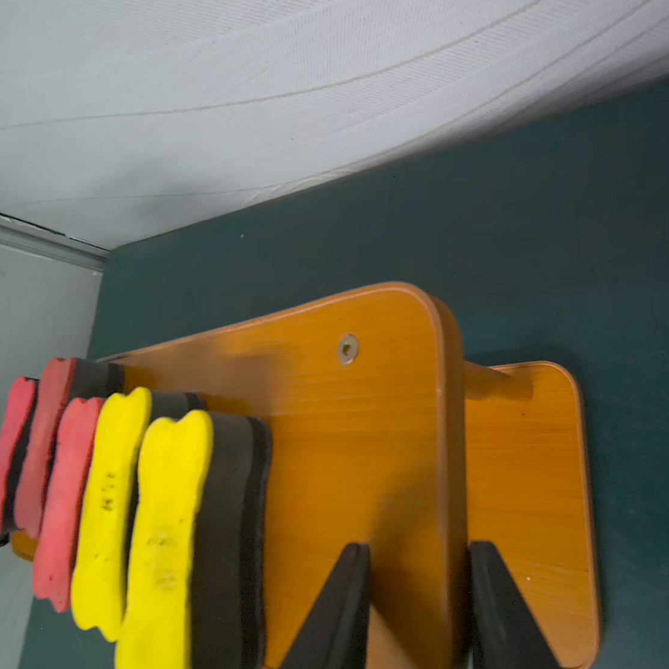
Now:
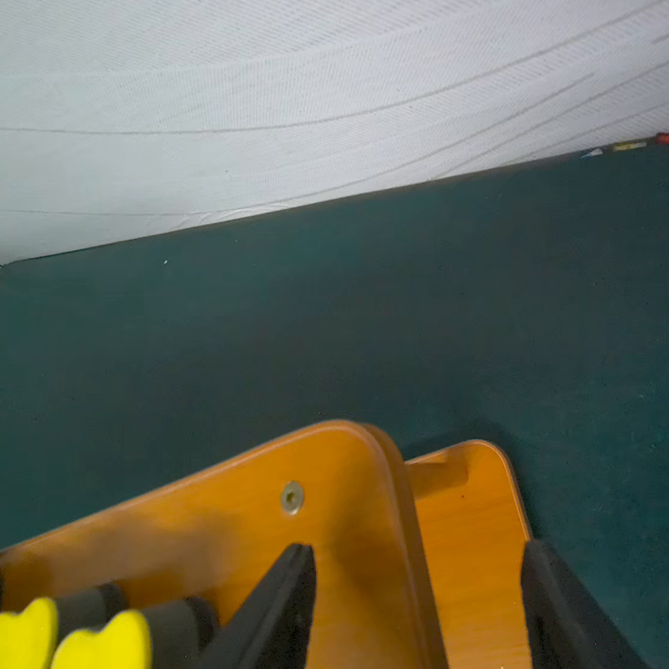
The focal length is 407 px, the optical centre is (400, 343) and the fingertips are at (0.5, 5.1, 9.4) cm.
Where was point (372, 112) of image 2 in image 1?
[436, 52]
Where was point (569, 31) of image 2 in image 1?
out of view
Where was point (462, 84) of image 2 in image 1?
[534, 4]
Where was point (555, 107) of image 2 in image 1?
[646, 17]
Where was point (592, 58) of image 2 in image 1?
out of view
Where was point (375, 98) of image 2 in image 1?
[438, 35]
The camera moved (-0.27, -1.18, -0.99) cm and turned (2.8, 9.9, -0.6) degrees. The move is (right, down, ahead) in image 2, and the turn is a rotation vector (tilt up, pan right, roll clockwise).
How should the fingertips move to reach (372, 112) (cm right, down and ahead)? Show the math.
Same point in image 1: (436, 52)
Lens distortion: small, but non-square pixels can throw off triangulation
Depth by eye ≈ 26.8 cm
Right of the camera ≈ -1.8 cm
Down from the camera ≈ -14.2 cm
Offset = (right, down, depth) - fingertips = (-1.8, -14.2, 26.8) - (0.5, 5.1, 9.4) = (-2.3, -19.3, 17.4) cm
Between the fingers? no
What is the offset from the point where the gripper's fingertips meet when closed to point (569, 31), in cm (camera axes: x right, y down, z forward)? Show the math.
Same point in image 1: out of view, so can't triangulate
Depth by eye ≈ 21.0 cm
Right of the camera ≈ 8.7 cm
Down from the camera ≈ -15.1 cm
Offset = (right, down, depth) - fingertips = (8.7, -15.1, 21.0) - (0.5, 5.1, 9.4) = (8.2, -20.2, 11.6) cm
Between the fingers? no
